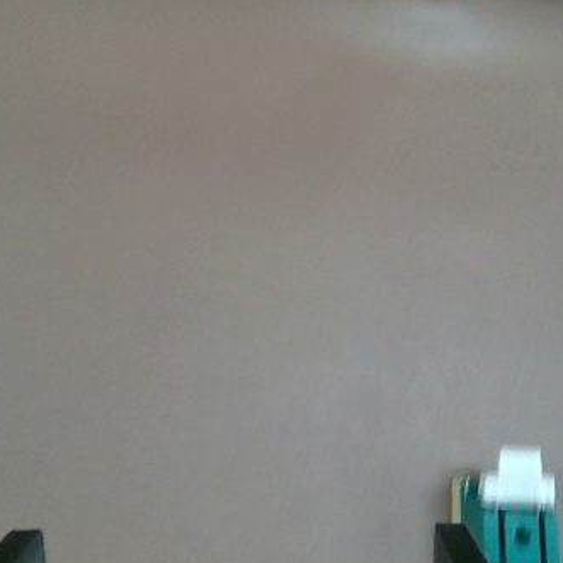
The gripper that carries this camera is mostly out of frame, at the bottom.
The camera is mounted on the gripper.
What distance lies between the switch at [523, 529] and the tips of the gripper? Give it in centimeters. ~22.6 centimetres
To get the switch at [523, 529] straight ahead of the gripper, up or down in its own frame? down
